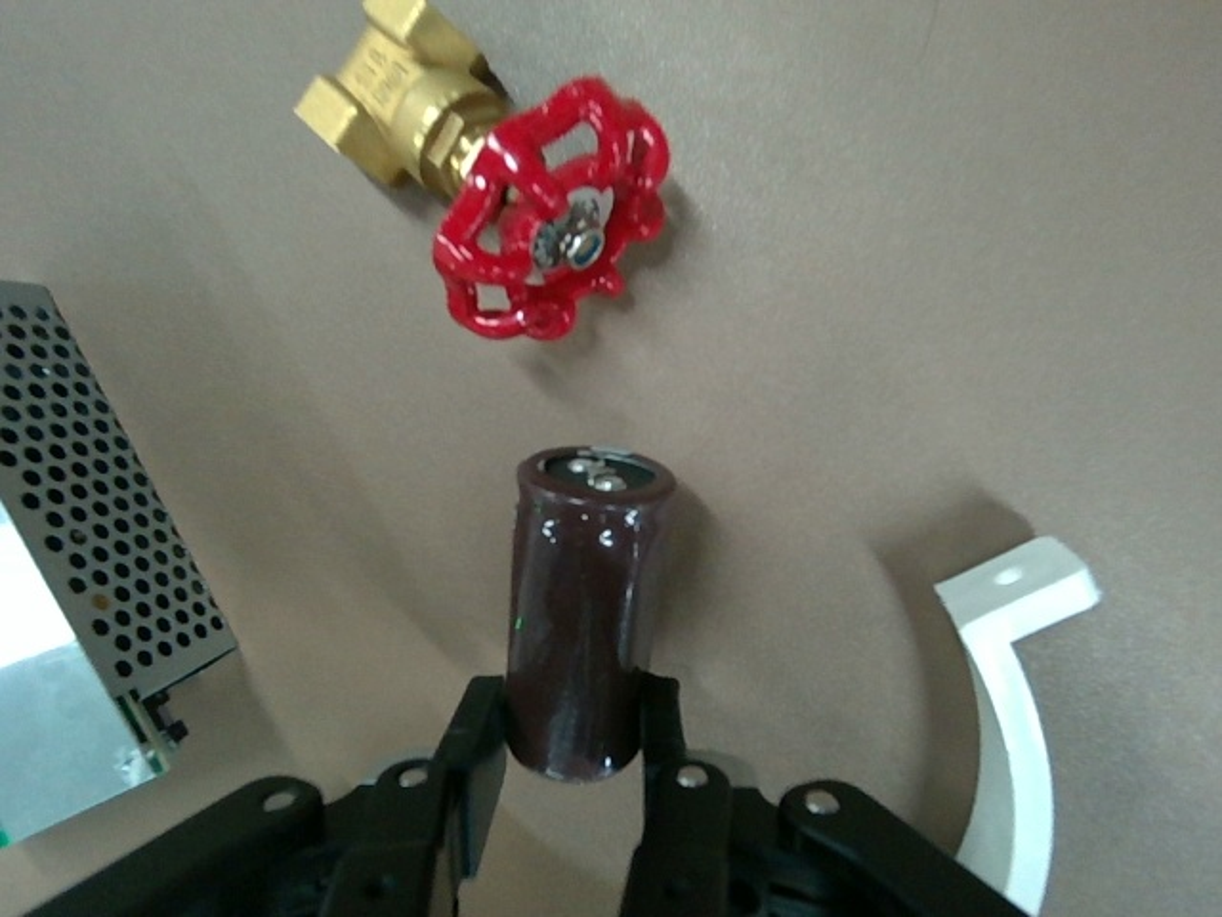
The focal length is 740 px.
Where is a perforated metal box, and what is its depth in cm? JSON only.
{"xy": [84, 554], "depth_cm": 16.9}
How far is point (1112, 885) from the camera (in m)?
0.165
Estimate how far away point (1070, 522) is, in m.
0.155
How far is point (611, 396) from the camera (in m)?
0.168
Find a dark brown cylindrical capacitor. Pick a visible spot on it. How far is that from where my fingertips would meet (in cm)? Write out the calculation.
Where the fingertips would meet: pixel (570, 746), depth ≈ 16.4 cm
Dark brown cylindrical capacitor: pixel (587, 614), depth ≈ 14.2 cm
Ahead = object depth - fingertip depth = 14.2 - 16.4 = -2.2 cm
Right of the fingertips ≈ 0.5 cm
Down from the fingertips ≈ -3.4 cm
Straight-line distance = sqrt(ahead^2 + right^2 + down^2) = sqrt((-2.2)^2 + 0.5^2 + (-3.4)^2) = 4.1 cm
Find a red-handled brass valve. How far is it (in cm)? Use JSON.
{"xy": [554, 230], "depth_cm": 12.9}
